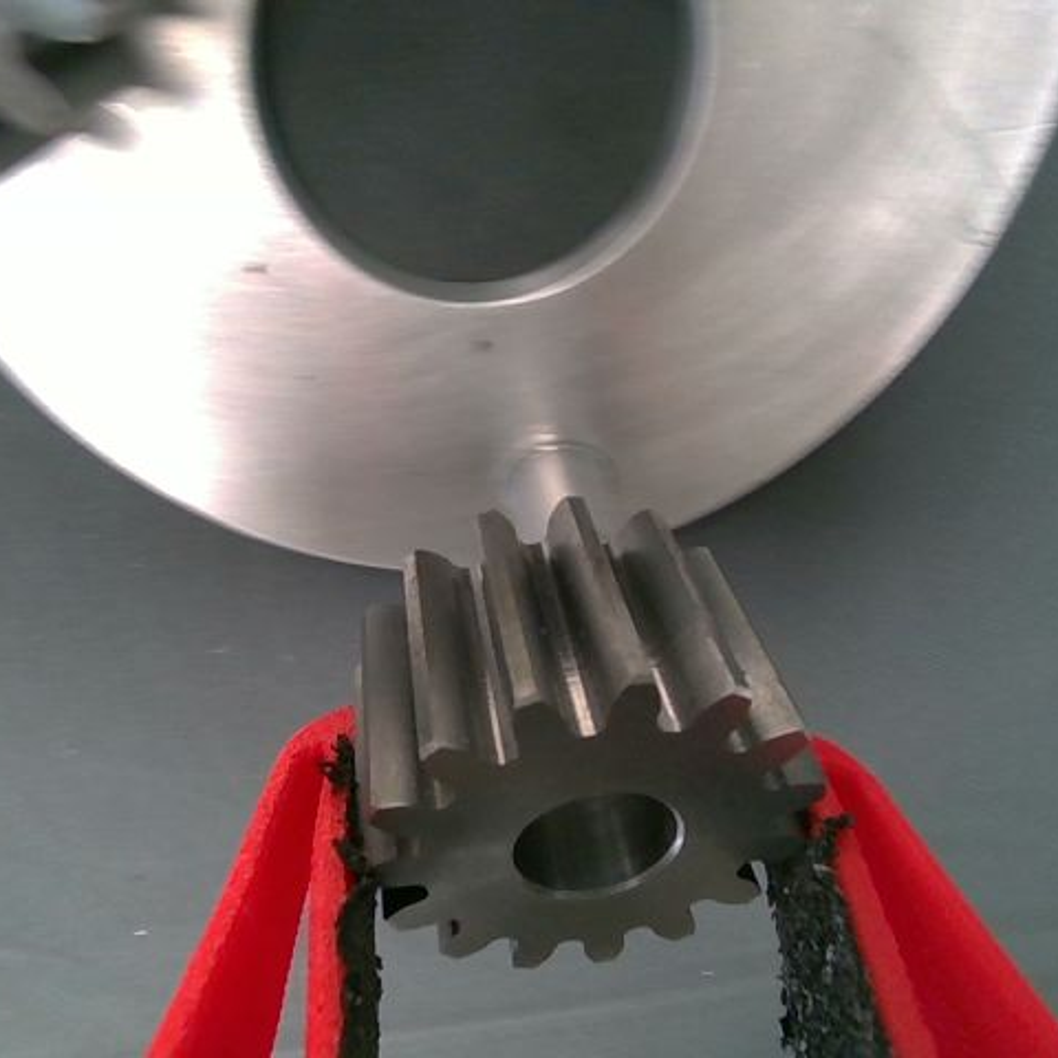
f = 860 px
Q: Kindly provide the distance between the silver disc at pixel <340, 406> and the gear at pixel <585, 748>. Reply in plain English.
A: I'd say 2.4 inches.
Q: To pick up the gear at pixel <585, 748>, how wide is it across? Reply in plain English.
A: That'd be about 1.4 inches.
Q: I'm trying to figure out if the gear at pixel <585, 748> or the silver disc is closer to the camera. Which? Reply in plain English.
A: The gear, it seems.
